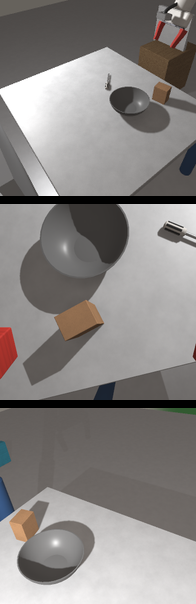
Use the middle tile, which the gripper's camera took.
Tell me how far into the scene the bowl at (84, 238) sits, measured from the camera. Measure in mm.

381

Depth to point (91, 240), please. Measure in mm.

378

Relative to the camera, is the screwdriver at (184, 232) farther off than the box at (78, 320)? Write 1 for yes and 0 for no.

1

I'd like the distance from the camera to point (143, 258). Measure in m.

0.356

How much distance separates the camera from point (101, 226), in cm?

37.1

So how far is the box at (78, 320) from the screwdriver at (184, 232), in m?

0.281

